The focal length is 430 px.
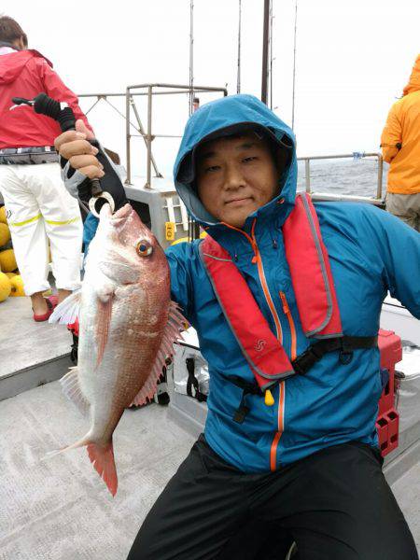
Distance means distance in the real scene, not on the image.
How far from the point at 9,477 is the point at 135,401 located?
148 cm

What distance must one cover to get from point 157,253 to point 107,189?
1.35 ft

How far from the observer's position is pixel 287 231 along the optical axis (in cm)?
168

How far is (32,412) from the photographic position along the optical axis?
304 centimetres

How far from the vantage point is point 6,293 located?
15.4 feet

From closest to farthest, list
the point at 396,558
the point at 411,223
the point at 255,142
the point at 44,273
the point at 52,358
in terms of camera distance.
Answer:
the point at 396,558
the point at 255,142
the point at 52,358
the point at 44,273
the point at 411,223

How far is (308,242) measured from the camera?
163cm

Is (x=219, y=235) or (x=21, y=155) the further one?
(x=21, y=155)

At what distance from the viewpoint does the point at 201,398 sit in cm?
255

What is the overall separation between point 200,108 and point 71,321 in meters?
0.94

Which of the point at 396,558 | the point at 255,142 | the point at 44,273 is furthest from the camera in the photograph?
the point at 44,273

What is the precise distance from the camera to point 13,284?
195 inches

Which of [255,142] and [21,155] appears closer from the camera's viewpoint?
[255,142]

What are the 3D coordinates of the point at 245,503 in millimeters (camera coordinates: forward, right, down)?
(1594, 129, 823)

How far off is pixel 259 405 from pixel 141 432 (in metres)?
1.48

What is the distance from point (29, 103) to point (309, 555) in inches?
72.9

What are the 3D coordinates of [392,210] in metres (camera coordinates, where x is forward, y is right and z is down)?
(5.00, 2.11, -0.80)

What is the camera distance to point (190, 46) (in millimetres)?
3576

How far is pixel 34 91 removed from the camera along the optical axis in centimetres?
341

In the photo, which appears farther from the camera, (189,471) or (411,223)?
(411,223)

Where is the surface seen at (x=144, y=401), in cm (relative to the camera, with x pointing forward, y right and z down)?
(149, -23, 42)

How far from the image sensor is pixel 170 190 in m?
5.91

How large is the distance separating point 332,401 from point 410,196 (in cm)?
393
